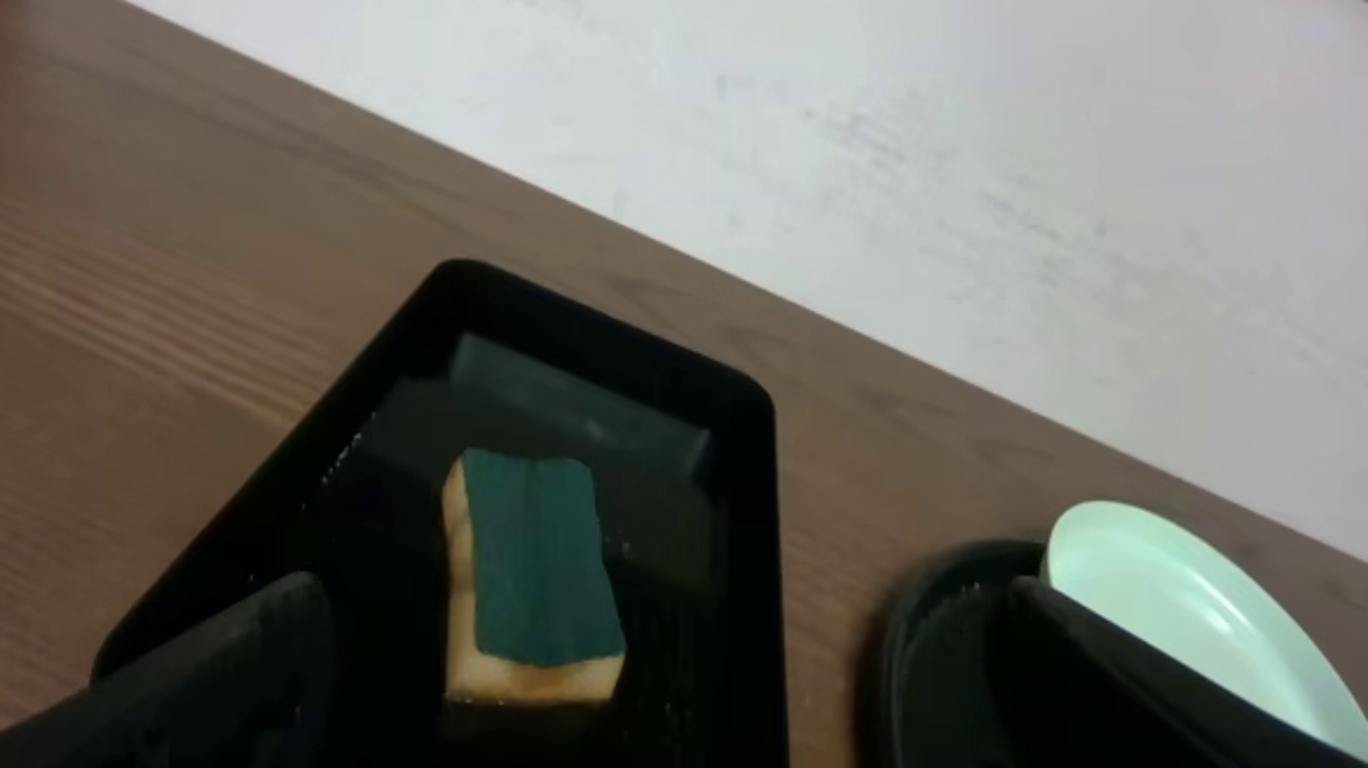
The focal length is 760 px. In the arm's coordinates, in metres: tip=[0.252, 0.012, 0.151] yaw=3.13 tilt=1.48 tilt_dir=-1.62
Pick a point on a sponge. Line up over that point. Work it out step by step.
Sponge: at (532, 614)
Going straight down, the gripper lands: below the image
Offset right in the image: about 0.012 m
Offset up in the image: about 0.101 m
Image right, in the arm's axes = (cos(yaw), sin(yaw)) = (cos(3.13), sin(3.13)) = (-1.000, 0.012)
Image up, in the arm's axes = (-sin(yaw), cos(yaw)) = (-0.012, -1.000)
Move = offset right * image right + offset up * image up = 0.012 * (-1.000, 0.012) + 0.101 * (-0.012, -1.000) = (-0.013, -0.101) m
Target = tip + move = (0.252, 0.012) + (-0.013, -0.101) = (0.239, -0.089) m
Distance to move = sqrt((-0.013)^2 + (-0.101)^2) = 0.102 m
Lined up before moving (within 0.02 m)? 0.102 >= 0.02, so no
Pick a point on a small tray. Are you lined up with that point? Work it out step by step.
Small tray: at (502, 371)
Going straight down, the gripper lands: below the image
Offset right in the image: about -0.021 m
Offset up in the image: about 0.265 m
Image right, in the arm's axes = (cos(yaw), sin(yaw)) = (cos(3.13), sin(3.13)) = (-1.000, 0.012)
Image up, in the arm's axes = (-sin(yaw), cos(yaw)) = (-0.012, -1.000)
Move = offset right * image right + offset up * image up = -0.021 * (-1.000, 0.012) + 0.265 * (-0.012, -1.000) = (0.018, -0.265) m
Target = tip + move = (0.252, 0.012) + (0.018, -0.265) = (0.270, -0.253) m
Distance to move = sqrt(0.018^2 + (-0.265)^2) = 0.266 m
Lined up (within 0.02 m)? 0.266 >= 0.02, so no
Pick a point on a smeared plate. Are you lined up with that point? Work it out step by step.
Smeared plate: at (1132, 567)
Going straight down, the gripper lands: below the image
Offset right in the image: about 0.351 m
Offset up in the image: about 0.242 m
Image right, in the arm's axes = (cos(yaw), sin(yaw)) = (cos(3.13), sin(3.13)) = (-1.000, 0.012)
Image up, in the arm's axes = (-sin(yaw), cos(yaw)) = (-0.012, -1.000)
Move = offset right * image right + offset up * image up = 0.351 * (-1.000, 0.012) + 0.242 * (-0.012, -1.000) = (-0.354, -0.238) m
Target = tip + move = (0.252, 0.012) + (-0.354, -0.238) = (-0.102, -0.226) m
Distance to move = sqrt((-0.354)^2 + (-0.238)^2) = 0.427 m
Lined up (within 0.02 m)? 0.427 >= 0.02, so no
